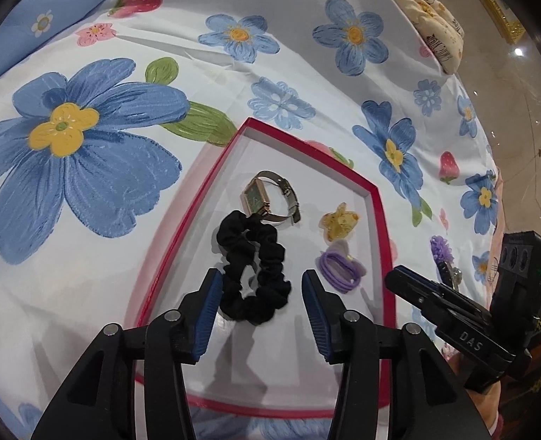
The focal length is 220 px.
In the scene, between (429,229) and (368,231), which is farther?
(429,229)

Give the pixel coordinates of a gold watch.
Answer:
(268, 199)

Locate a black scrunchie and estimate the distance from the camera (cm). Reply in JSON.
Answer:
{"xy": [258, 273], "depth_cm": 16.5}

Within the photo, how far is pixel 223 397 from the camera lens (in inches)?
4.28

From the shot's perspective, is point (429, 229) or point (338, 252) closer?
point (338, 252)

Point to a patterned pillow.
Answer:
(433, 27)

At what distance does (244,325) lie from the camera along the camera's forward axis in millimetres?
146

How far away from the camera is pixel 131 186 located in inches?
5.84

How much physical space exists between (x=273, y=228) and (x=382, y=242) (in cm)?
15.3

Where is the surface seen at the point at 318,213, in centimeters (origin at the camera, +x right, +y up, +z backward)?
(5.5, 0.7, -24.6)

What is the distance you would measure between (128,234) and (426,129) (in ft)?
2.232

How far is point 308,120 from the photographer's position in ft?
1.075

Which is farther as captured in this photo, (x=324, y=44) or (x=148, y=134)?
(x=324, y=44)

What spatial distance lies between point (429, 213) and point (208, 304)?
23.05 inches

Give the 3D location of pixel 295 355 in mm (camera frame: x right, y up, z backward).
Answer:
(21, -109, -150)

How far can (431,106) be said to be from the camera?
15.95 inches

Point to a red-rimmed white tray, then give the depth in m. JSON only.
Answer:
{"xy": [377, 206], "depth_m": 0.279}

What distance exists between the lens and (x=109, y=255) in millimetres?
118

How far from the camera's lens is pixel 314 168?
28.7 cm

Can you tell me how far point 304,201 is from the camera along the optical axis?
0.808 feet

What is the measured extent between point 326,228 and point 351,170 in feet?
0.350

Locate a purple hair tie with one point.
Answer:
(339, 266)
